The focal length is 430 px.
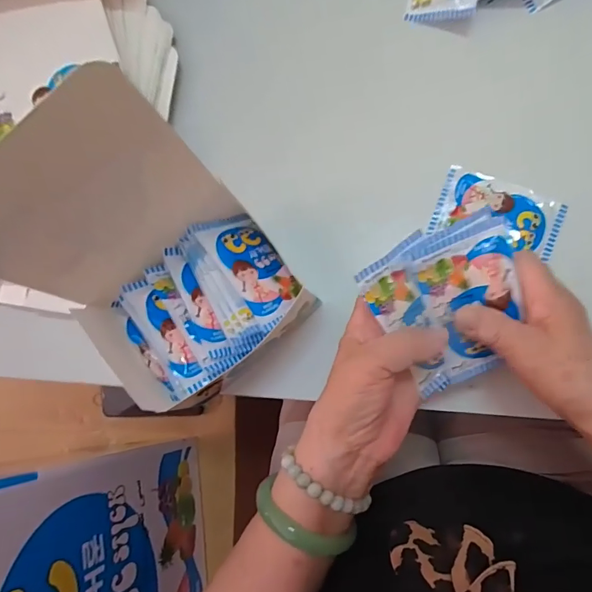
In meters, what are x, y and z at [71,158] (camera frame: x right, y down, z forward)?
(-0.117, -0.071, 0.261)

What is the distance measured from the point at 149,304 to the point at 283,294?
106 mm

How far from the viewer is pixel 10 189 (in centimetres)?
25.1

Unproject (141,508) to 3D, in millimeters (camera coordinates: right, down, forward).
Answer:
(-173, 247, 485)

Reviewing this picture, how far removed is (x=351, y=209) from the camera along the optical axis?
0.501 m

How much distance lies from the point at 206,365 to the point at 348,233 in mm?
249

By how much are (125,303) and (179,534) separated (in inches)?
13.64

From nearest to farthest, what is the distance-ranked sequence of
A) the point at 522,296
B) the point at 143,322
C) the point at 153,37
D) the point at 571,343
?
the point at 571,343 < the point at 522,296 < the point at 143,322 < the point at 153,37

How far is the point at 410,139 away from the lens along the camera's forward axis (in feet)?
1.542

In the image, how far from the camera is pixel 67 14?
1.476ft

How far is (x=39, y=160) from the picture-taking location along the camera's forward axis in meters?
0.247

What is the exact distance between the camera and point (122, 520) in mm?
452

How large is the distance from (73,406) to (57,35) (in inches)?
18.86

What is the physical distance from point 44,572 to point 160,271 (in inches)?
10.53

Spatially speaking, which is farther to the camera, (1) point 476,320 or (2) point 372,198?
(2) point 372,198

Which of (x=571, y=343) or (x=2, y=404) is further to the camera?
(x=2, y=404)

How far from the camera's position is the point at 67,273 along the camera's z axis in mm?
331

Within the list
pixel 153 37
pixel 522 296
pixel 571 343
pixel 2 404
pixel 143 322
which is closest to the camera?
pixel 571 343

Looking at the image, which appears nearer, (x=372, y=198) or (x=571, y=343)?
(x=571, y=343)

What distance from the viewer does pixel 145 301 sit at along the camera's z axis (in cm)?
36.3

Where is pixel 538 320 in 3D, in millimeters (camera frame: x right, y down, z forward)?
(158, 17, 257)

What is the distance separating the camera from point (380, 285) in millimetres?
283

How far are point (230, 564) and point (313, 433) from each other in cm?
11.0
